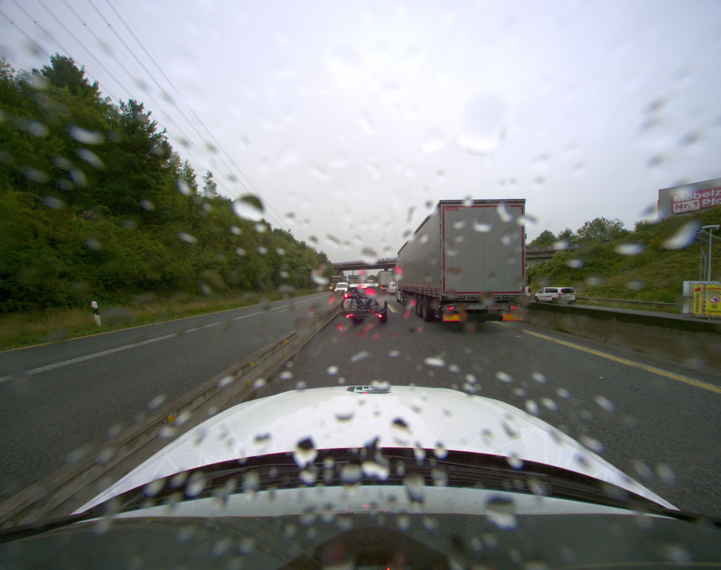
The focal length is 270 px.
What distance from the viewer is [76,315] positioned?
1024 cm

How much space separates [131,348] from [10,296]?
26.1 ft

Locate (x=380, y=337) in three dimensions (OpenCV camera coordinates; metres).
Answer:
(0.42, 1.51, 7.68)

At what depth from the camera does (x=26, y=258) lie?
9561 mm

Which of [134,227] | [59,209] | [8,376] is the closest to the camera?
[8,376]

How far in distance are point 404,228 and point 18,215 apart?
13402 mm

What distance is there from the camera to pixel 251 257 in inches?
1111

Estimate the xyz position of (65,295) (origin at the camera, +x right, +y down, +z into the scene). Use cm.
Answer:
(-1233, 50, 1110)

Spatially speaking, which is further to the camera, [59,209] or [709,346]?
[59,209]

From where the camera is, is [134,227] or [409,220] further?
[134,227]

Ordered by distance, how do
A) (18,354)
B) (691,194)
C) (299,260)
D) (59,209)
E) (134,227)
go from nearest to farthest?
(18,354) → (59,209) → (134,227) → (299,260) → (691,194)

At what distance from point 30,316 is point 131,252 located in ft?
18.5

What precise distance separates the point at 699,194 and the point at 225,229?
317 ft

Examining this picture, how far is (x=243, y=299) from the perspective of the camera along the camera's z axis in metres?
21.6

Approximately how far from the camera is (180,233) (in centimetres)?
2015

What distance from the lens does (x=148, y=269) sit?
1458 cm

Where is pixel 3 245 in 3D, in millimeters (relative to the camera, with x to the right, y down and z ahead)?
(-12361, -1292, 9206)

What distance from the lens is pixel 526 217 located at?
7.93 meters

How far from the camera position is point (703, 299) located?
17601 mm

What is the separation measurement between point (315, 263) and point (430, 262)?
62.8 meters

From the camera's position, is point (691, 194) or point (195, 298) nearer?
point (195, 298)

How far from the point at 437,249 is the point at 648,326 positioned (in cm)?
499

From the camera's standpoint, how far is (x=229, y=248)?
30.9 m
